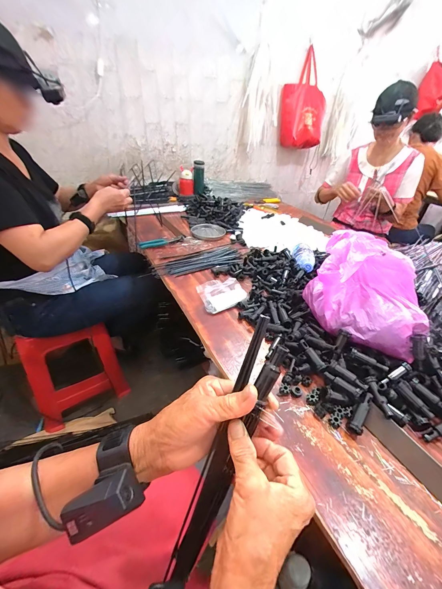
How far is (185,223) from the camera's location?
3.649 feet

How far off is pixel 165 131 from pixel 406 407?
1.497 meters

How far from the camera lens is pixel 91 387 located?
1091 mm

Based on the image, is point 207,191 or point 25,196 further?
point 207,191

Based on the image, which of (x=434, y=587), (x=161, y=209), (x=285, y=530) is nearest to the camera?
(x=285, y=530)

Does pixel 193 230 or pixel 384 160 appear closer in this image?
pixel 193 230

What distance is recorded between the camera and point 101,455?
0.261 m

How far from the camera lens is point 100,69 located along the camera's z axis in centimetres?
106.3

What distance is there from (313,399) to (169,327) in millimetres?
1056

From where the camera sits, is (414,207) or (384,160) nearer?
(384,160)

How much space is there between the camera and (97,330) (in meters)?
0.983

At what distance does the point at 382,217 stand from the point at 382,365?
1191 mm

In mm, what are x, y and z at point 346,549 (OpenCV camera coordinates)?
(144, 294, 295)

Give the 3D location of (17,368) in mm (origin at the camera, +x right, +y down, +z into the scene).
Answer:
(-1082, 393, 1366)

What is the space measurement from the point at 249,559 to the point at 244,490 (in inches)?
1.61

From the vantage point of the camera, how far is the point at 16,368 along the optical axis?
1363 mm

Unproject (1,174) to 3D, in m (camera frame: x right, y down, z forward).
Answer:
(-0.618, -0.337, 0.721)

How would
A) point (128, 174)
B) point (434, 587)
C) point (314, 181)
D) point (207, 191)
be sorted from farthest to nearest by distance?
point (314, 181)
point (207, 191)
point (128, 174)
point (434, 587)

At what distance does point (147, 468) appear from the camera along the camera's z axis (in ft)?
0.844

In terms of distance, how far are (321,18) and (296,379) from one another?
181.1cm

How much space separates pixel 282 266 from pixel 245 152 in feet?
3.611

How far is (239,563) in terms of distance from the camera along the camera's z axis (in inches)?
7.55

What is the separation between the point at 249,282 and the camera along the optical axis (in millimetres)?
738
